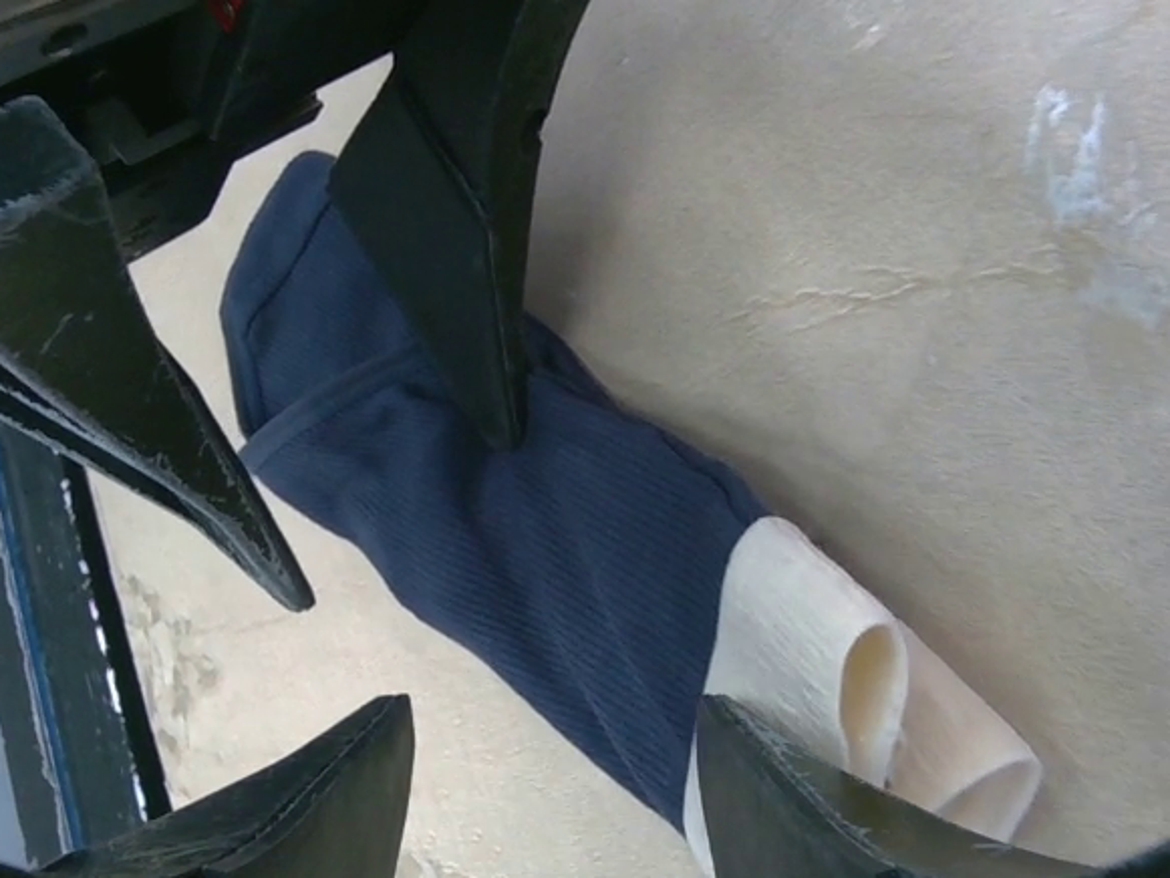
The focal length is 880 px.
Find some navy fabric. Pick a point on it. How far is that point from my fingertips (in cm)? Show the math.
Where the fingertips would meet: at (547, 710), depth ~ 14.6 cm
Navy fabric: at (548, 548), depth ~ 20.1 cm
Forward = object depth - fingertip depth = 20.1 - 14.6 = 5.5 cm
Right of the fingertips ~ -0.1 cm
Down from the fingertips ~ -2.3 cm
Distance = sqrt(forward**2 + right**2 + down**2) = sqrt(5.5**2 + (-0.1)**2 + (-2.3)**2) = 6.0 cm
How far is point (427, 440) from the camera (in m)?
0.22
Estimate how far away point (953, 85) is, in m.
0.16
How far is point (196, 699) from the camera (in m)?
0.33
